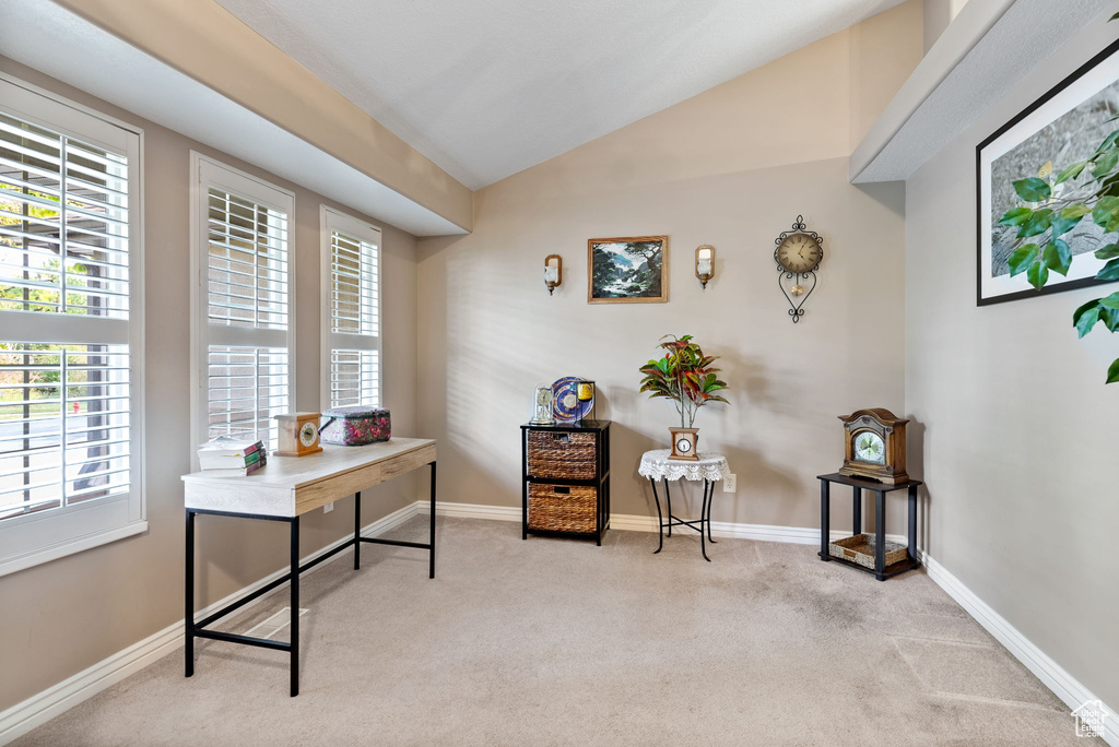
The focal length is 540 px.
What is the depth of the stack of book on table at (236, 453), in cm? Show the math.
Edges: (197, 452), (266, 461)
Physical size: about 28.7 cm
Size in pixels = sqrt((266 - 197)^2 + (461 - 452)^2) = 70 px
Depth = focal length * physical size / size in pixels = 540 * 28.7 / 70 = 221.4 cm
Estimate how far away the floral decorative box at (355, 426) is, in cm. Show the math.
Edges: (319, 427), (391, 427)
Physical size: about 38.7 cm
Size in pixels = 391 - 319 = 72 px
Depth = focal length * physical size / size in pixels = 540 * 38.7 / 72 = 290.2 cm
